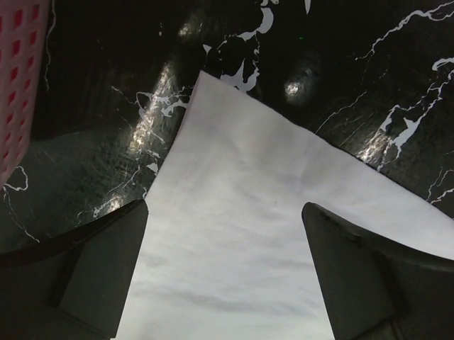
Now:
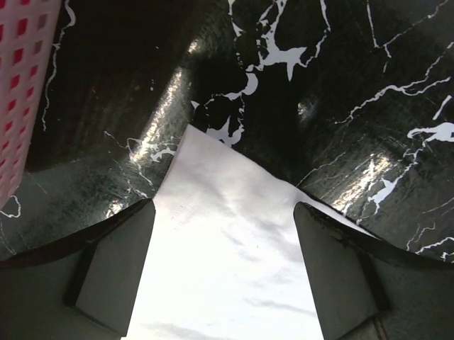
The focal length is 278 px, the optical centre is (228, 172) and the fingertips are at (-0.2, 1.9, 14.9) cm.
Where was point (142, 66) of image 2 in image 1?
[149, 9]
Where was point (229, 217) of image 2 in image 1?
[246, 171]
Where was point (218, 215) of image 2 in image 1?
[234, 171]
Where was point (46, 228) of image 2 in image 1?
[56, 199]
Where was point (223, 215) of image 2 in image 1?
[239, 170]
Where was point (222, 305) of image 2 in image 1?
[240, 268]
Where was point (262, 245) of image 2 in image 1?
[281, 200]
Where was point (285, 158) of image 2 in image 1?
[303, 102]
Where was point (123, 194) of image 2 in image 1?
[134, 156]
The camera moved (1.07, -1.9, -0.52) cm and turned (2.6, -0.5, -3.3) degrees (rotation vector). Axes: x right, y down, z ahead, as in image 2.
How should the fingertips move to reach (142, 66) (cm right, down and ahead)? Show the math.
In image 1: (149, 9)
Lens distortion: small
With the camera's turn undone = (149, 9) rotated by (-2.6, 0.5, 3.3) degrees = (162, 22)
Disparity in y = 22 - 66 = -44 px
Pixels from centre = 22 - 172 = -150 px
Depth = (focal length · move down - pixels from centre · move ahead) / disparity = (278 · (-1.9) - (-150) · (-0.52)) / (-44) = (-528.2 - 78) / (-44) = -606.2 / (-44) = 13.8 cm
Right of the camera = (x - centre x) · depth / focal length = (142 - 228) · 13.8 / 278 = -4.3 cm
Down from the camera = (y - centre y) · depth / focal length = (66 - 172) · 13.8 / 278 = -5.3 cm
Offset = (right, down, depth) - fingertips = (-4.3, -5.3, 13.8) - (-0.2, 1.9, 14.9) = (-4.1, -7.2, -1.1) cm
If I closed now, would that point be between the fingertips? no
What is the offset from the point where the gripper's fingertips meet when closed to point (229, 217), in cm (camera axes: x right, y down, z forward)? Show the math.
In image 1: (246, 171)
Lens distortion: small
With the camera's turn undone = (246, 171) rotated by (-2.6, 0.5, 3.3) degrees = (248, 185)
Disparity in y = 185 - 217 = -32 px
Pixels from centre = 185 - 172 = 13 px
Depth = (focal length · move down - pixels from centre · move ahead) / disparity = (278 · (-1.9) - 13 · (-0.52)) / (-32) = (-528.2 - (-6.76)) / (-32) = -521.44 / (-32) = 16.3 cm
Right of the camera = (x - centre x) · depth / focal length = (229 - 228) · 16.3 / 278 = 0.1 cm
Down from the camera = (y - centre y) · depth / focal length = (217 - 172) · 16.3 / 278 = 2.6 cm
Offset = (right, down, depth) - fingertips = (0.1, 2.6, 16.3) - (-0.2, 1.9, 14.9) = (0.3, 0.7, 1.4) cm
If I closed now, would that point be between the fingertips? maybe
